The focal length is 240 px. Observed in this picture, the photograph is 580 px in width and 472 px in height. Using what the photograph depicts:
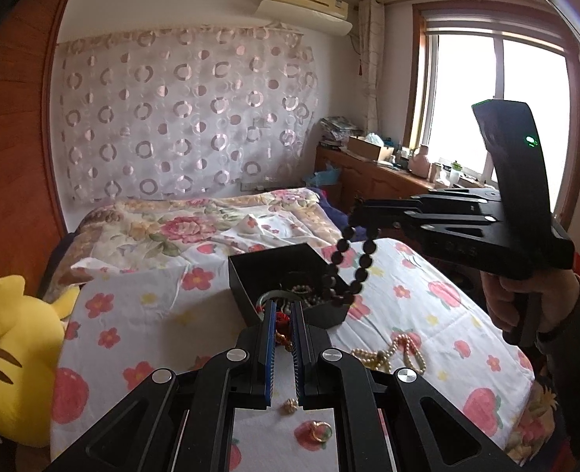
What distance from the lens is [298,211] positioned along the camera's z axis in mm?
1323

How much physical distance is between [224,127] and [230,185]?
54.0 centimetres

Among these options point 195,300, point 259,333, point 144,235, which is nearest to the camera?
point 259,333

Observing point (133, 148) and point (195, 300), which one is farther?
point (133, 148)

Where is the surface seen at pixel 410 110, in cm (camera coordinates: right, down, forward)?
(104.0, -109.1, 168.5)

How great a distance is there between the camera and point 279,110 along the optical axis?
1.945m

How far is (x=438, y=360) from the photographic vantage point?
0.837 feet

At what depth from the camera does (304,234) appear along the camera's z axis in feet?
3.506

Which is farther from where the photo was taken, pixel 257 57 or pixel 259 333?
pixel 257 57

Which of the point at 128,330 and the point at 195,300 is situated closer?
the point at 128,330

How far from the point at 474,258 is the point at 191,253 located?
0.909 m

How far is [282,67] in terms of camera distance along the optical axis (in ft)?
5.772

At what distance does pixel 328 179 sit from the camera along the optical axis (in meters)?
1.978

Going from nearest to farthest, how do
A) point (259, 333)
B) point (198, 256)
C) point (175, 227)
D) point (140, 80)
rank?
point (259, 333) < point (198, 256) < point (175, 227) < point (140, 80)

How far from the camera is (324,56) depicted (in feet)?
6.061

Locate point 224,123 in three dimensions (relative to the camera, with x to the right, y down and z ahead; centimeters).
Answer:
(-54.4, -95.5, 183.0)

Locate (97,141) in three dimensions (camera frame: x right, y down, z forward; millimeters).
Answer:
(-1536, -787, 1375)

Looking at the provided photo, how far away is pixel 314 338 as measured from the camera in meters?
0.090

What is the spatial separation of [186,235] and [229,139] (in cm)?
123.0

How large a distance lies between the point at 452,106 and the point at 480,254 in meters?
2.131

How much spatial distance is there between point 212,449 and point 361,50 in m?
2.597

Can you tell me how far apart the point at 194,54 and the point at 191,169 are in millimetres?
1012

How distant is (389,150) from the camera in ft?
5.734
